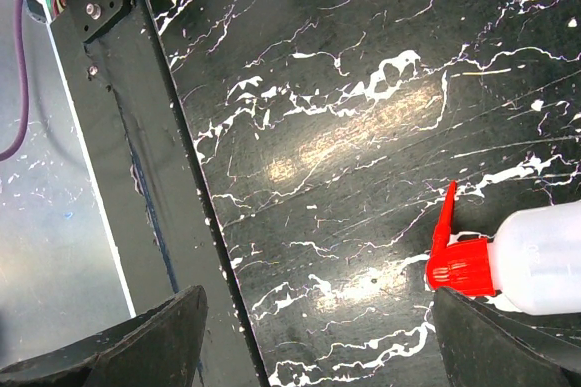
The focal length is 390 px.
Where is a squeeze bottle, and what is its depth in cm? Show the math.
Location: (560, 259)
Edges: (530, 314), (537, 208)
Apparent size = √((537 − 530)² + (314 − 208)²) = 106 px
True size ≈ 5.7 cm
Depth = focal length × true size / apparent size = 390 × 5.7 / 106 = 21.0 cm
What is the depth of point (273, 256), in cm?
32.4
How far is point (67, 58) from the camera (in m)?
0.408
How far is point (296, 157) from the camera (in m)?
0.309
